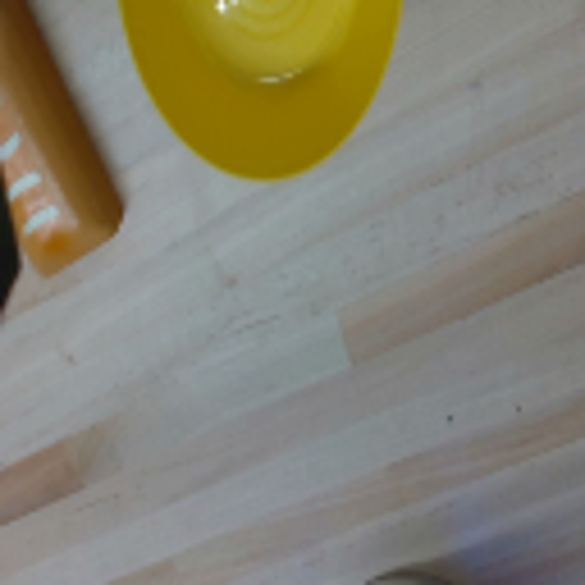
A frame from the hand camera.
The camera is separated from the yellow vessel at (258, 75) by 28.5 cm.
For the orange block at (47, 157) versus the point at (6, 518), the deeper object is the point at (6, 518).
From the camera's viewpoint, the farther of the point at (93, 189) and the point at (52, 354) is the point at (52, 354).
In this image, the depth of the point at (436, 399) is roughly 36.5 cm.
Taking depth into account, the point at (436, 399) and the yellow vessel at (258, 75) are 19.1 cm apart.
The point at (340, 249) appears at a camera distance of 32.2 cm.
